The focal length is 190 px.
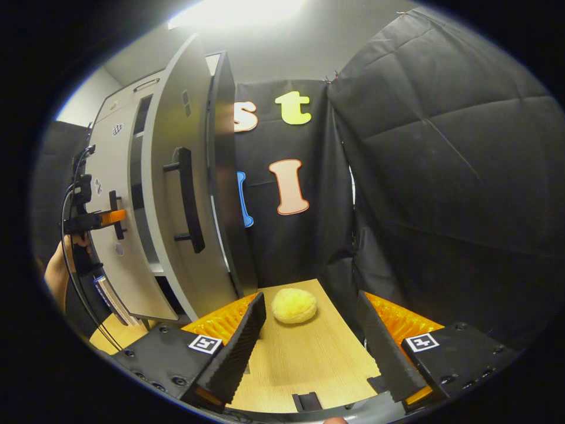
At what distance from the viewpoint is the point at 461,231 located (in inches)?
12.80

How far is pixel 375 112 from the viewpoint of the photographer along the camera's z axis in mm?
571

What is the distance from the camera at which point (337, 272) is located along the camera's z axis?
3.409 ft

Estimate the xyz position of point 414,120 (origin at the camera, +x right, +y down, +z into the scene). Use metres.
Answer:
(0.376, -0.318, 0.397)

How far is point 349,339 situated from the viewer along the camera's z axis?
1.437ft

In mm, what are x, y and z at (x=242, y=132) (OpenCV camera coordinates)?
(-238, -499, 954)

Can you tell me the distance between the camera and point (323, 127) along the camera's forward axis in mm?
1015

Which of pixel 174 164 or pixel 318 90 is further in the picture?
pixel 318 90

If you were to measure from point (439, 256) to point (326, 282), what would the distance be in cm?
75.4

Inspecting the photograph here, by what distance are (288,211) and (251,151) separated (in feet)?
1.379

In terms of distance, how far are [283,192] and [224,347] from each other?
954mm

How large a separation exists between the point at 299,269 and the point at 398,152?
0.850 m

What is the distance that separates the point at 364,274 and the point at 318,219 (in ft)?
1.471

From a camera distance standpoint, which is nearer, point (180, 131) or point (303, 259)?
point (180, 131)

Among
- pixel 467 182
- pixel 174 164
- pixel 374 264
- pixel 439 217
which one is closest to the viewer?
pixel 174 164

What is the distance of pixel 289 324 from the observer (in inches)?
22.82

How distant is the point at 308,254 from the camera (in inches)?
41.24

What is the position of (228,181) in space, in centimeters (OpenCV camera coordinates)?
(-16.8, -10.7, 56.0)

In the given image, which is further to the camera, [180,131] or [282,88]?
[282,88]

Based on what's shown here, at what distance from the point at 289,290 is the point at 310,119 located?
103.2 cm

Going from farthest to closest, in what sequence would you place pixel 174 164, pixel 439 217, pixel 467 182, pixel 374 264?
pixel 374 264 > pixel 439 217 > pixel 467 182 > pixel 174 164

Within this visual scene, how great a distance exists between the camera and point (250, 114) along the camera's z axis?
0.952 meters

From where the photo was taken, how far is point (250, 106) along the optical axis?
0.950m
